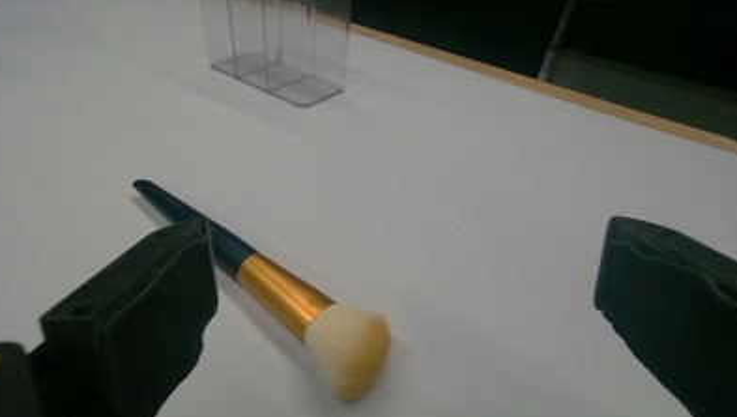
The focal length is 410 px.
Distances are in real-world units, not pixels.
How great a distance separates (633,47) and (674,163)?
1.572 meters

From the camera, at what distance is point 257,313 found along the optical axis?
0.182 metres

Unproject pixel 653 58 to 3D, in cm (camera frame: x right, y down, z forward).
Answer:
(111.3, -58.4, 157.3)

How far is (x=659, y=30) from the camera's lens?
1516 mm

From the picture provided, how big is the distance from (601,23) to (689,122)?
0.488m

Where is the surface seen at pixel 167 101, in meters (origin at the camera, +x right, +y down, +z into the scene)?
(-0.163, -0.086, 0.326)

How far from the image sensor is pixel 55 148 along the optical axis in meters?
0.261

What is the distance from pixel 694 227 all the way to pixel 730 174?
105mm

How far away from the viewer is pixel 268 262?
18.5 centimetres

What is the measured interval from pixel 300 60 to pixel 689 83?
169.3 centimetres

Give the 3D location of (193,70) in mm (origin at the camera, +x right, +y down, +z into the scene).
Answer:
(-164, -130, 379)

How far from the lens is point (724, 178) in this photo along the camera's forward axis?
0.324m

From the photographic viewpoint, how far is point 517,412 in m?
0.161

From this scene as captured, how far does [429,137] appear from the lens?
0.327m

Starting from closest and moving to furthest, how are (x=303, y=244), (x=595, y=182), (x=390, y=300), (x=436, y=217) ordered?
(x=390, y=300), (x=303, y=244), (x=436, y=217), (x=595, y=182)

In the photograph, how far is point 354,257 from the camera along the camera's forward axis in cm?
21.6

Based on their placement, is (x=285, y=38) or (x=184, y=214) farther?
(x=285, y=38)

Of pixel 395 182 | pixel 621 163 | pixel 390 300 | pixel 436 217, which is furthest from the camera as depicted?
pixel 621 163

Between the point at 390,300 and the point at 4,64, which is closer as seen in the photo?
the point at 390,300

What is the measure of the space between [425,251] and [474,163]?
10.8cm

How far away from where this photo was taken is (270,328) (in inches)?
6.97

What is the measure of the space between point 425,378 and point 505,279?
0.077m

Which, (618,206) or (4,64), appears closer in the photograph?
(618,206)
